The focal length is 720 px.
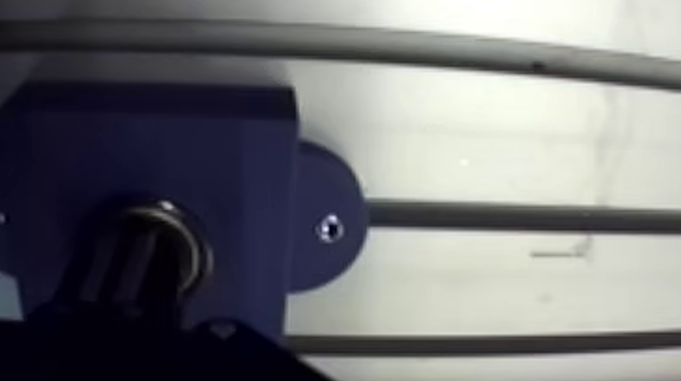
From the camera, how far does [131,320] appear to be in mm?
124

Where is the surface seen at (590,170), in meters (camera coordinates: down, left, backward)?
(-0.006, -0.077, -0.210)

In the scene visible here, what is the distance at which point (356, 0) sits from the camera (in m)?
0.180

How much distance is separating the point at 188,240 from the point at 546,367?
5.67 inches

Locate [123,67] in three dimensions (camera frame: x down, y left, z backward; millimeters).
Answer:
(-33, 57, -181)

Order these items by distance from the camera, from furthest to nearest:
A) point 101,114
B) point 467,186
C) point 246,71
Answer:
1. point 467,186
2. point 246,71
3. point 101,114

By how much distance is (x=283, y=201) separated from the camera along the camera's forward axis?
176 mm

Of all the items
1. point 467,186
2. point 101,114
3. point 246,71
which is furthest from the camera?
point 467,186

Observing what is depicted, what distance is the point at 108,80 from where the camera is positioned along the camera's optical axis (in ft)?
0.590

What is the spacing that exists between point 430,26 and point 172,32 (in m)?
0.068

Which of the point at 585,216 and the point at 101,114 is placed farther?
the point at 585,216

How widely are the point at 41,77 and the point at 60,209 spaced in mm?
38

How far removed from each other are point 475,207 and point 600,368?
9.0cm

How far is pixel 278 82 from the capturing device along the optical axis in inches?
7.40

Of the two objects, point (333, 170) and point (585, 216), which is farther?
point (585, 216)

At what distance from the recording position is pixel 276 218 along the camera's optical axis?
178 millimetres

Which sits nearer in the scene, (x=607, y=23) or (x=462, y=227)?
(x=607, y=23)

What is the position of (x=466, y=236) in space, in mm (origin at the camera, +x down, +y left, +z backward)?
(14, -39, -217)

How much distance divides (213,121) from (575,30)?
0.339ft

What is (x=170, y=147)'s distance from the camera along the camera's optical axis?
0.168 metres

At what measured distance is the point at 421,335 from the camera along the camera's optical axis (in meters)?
0.232

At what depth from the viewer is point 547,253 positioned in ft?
0.731
